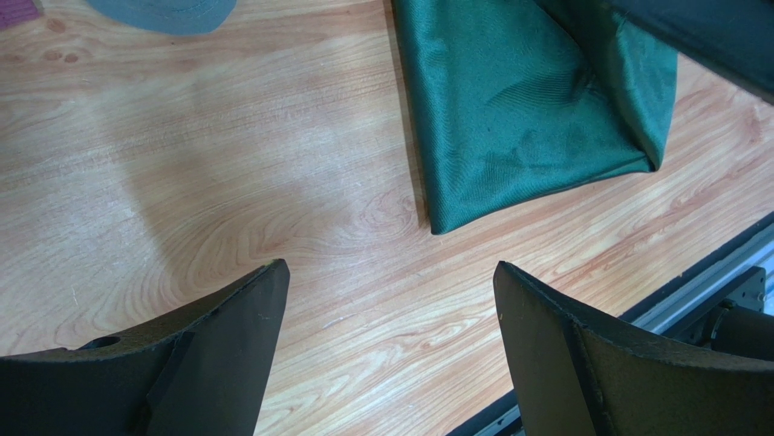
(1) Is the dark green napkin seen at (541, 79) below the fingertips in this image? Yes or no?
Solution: No.
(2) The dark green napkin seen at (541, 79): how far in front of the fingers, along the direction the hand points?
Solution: 0.155 m.
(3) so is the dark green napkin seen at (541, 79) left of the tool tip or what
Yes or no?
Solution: No.
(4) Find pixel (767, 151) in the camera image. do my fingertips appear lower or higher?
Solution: Lower.
